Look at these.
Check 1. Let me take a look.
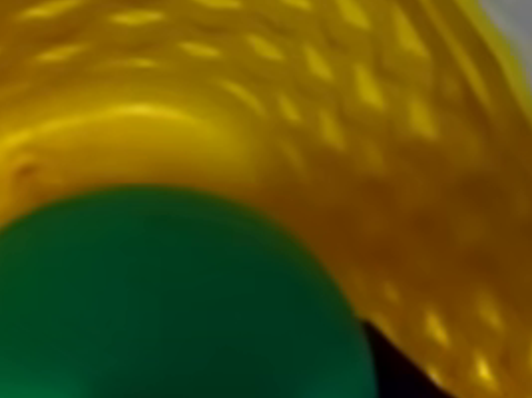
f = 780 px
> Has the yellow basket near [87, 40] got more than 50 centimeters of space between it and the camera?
No.
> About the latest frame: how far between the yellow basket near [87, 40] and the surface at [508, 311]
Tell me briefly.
Just about 13.1 centimeters.
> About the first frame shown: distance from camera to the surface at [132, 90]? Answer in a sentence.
The camera is 22.7 centimeters from the surface at [132, 90].
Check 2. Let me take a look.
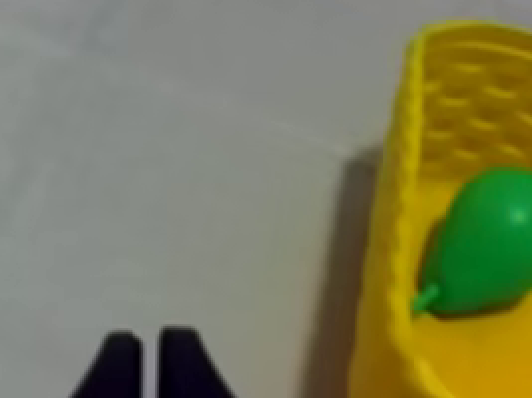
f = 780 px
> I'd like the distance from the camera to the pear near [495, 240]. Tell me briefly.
34.3 centimeters or so.
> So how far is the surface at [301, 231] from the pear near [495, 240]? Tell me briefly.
Best guess: 9.1 centimeters.
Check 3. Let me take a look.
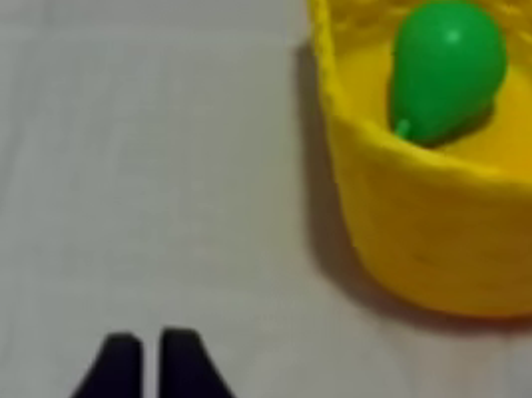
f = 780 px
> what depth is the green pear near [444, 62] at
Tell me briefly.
Somewhere near 37.8 centimeters.
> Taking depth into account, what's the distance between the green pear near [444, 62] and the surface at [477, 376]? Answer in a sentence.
It's about 15.7 centimeters.
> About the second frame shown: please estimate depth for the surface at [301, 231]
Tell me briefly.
Around 36.5 centimeters.
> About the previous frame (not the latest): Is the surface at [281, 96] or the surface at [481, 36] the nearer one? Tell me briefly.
The surface at [481, 36], it seems.
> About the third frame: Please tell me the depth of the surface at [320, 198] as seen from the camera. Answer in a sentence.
It's about 36.6 centimeters away.
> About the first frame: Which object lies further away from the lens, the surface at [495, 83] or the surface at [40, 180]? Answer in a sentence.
The surface at [40, 180] is the more distant one.
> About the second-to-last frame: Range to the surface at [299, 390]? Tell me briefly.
31.6 centimeters, roughly.
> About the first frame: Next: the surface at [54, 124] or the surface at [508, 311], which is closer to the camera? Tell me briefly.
Should be the surface at [508, 311].
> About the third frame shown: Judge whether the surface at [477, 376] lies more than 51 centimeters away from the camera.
No.
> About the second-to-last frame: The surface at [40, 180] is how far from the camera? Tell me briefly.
Maybe 33.6 centimeters.
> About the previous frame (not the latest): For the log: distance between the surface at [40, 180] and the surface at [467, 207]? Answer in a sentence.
The distance is about 19.4 centimeters.
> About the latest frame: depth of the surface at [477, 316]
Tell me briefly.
Estimated at 32.1 centimeters.
